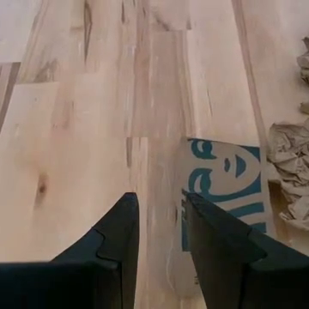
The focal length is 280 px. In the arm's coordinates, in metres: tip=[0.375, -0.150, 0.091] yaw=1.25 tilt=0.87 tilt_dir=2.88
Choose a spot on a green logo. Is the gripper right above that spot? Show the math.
Green logo: pixel (223, 184)
Going straight down, the gripper lands at: (165, 252)
Error right in the picture ≈ 0.040 m
Error up in the picture ≈ 0.039 m
Picture right, in the arm's axes = (cos(yaw), sin(yaw)) = (cos(1.25), sin(1.25)) = (0.315, 0.949)
Picture up, in the arm's axes = (-sin(yaw), cos(yaw)) = (-0.949, 0.315)
Move = error right × picture right + error up × picture up = 0.040 × (0.315, 0.949) + 0.039 × (-0.949, 0.315) = (-0.024, 0.050) m
Target = tip + move = (0.375, -0.150) + (-0.024, 0.050) = (0.351, -0.100) m
Distance to move = √((-0.024)² + 0.050²) = 0.055 m
Lined up (within 0.02 m)? 0.055 ≥ 0.02, so no
